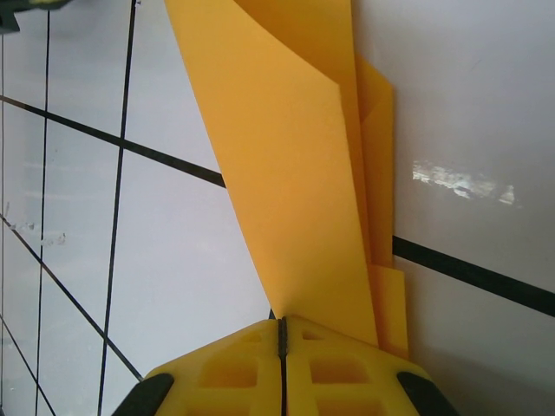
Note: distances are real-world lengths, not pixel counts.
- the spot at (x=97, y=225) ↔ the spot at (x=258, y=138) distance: 12.6 cm
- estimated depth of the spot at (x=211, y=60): 9.0 cm
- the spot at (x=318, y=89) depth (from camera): 7.1 cm
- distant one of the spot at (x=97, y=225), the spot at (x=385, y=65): The spot at (x=97, y=225)
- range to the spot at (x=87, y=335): 19.1 cm
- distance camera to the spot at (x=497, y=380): 6.5 cm
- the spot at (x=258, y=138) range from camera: 8.5 cm
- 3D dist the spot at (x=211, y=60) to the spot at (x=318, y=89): 3.6 cm
